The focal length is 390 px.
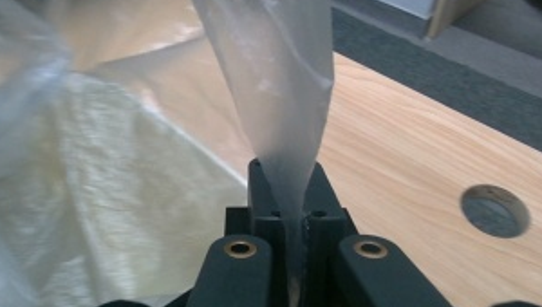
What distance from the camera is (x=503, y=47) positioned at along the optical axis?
1.452 m

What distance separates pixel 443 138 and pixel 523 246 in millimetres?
113

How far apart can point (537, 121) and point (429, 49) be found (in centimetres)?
44.0

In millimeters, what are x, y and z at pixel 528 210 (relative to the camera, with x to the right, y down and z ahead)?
(200, 45, 316)

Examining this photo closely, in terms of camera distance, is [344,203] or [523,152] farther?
[523,152]

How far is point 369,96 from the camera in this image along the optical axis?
407mm

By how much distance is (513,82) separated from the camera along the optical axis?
1.326 m

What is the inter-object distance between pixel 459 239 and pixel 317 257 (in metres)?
0.257

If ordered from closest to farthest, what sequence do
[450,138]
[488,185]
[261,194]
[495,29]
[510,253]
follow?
[261,194] → [510,253] → [488,185] → [450,138] → [495,29]

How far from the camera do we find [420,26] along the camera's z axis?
1501 millimetres

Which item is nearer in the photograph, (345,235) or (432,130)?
(345,235)

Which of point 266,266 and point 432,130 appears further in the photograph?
point 432,130

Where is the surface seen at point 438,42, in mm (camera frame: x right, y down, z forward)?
(612, -409, 1490)

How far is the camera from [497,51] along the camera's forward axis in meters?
1.442

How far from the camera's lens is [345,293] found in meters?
0.068

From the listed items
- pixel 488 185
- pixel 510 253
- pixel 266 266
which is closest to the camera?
pixel 266 266

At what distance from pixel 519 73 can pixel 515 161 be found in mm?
1213

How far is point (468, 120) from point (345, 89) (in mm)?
119

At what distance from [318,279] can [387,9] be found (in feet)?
5.383

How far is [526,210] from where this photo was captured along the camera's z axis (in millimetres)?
317

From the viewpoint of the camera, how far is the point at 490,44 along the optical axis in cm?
147.2

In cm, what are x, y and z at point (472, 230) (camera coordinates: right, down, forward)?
(15.1, 5.8, 30.4)

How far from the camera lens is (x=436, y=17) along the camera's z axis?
4.746 feet
